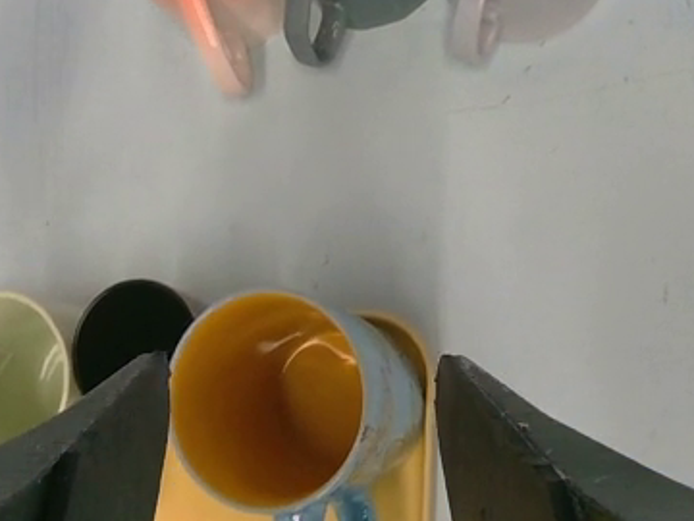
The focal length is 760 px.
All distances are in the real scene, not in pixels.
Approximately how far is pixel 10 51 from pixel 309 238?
265mm

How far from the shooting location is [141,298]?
34.7 cm

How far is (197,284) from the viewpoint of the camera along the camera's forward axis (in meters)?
0.43

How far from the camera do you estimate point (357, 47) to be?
43.7cm

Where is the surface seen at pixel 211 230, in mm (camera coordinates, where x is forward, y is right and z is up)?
(438, -80, 17)

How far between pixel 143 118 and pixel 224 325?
0.21 m

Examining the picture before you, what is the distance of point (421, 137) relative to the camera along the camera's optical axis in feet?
1.36

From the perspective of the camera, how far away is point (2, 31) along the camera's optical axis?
51.6 cm

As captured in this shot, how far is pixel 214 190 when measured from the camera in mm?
443

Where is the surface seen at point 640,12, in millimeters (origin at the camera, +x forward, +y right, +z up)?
(396, 150, 126)

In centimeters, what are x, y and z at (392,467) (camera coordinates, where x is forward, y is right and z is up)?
(35.7, 2.1, -9.9)

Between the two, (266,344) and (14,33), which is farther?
(14,33)

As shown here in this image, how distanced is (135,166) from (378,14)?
17.2cm

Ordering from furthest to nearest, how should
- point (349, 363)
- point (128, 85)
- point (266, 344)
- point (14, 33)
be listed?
point (14, 33) > point (128, 85) > point (349, 363) > point (266, 344)

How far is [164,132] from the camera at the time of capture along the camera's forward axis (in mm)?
461

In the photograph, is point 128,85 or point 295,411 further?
point 128,85

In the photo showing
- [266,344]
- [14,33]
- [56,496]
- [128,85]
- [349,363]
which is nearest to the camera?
[56,496]

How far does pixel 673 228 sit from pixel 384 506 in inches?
7.69

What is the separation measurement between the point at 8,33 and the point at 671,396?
473 millimetres

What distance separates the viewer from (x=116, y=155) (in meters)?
0.47

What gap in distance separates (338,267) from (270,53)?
14.0cm

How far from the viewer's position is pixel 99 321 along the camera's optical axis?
1.148 feet

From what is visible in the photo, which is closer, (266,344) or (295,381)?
(266,344)
